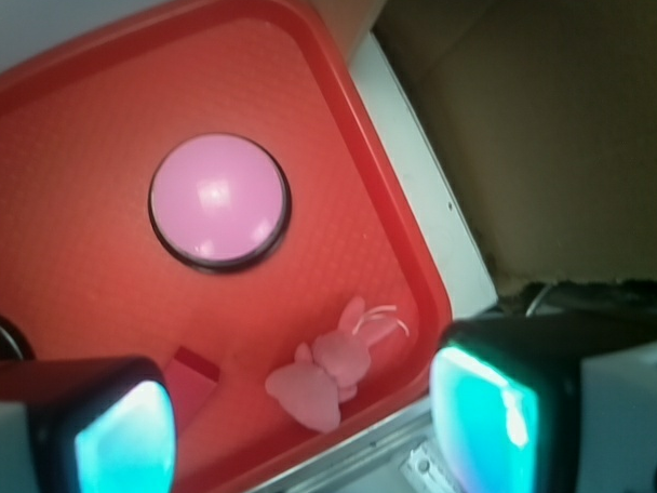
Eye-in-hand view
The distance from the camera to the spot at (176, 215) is 18.4 centimeters.
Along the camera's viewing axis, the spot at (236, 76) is 22.9 centimeters out.
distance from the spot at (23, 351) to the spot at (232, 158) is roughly 17.1 centimeters
